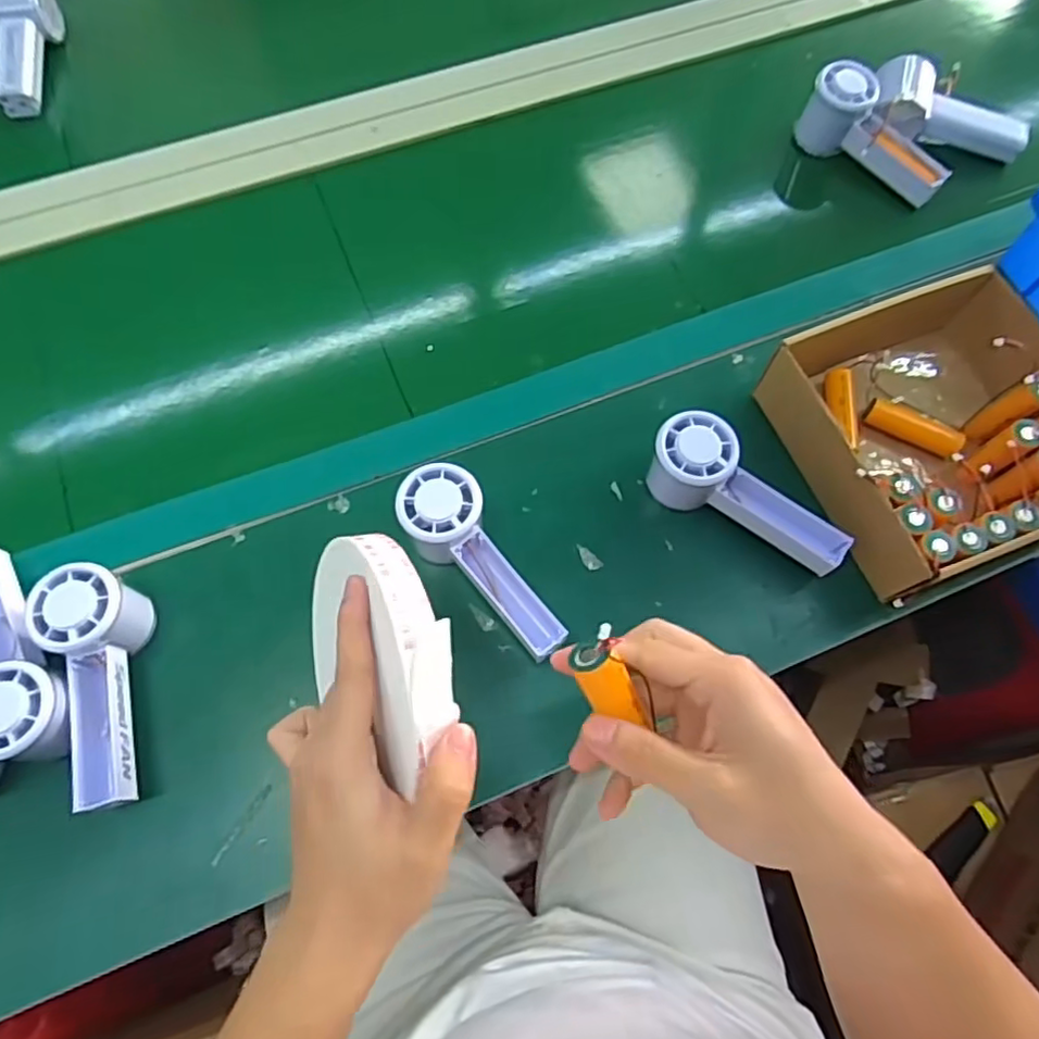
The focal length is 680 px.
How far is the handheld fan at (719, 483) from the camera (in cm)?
48.7
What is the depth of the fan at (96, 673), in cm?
43.9
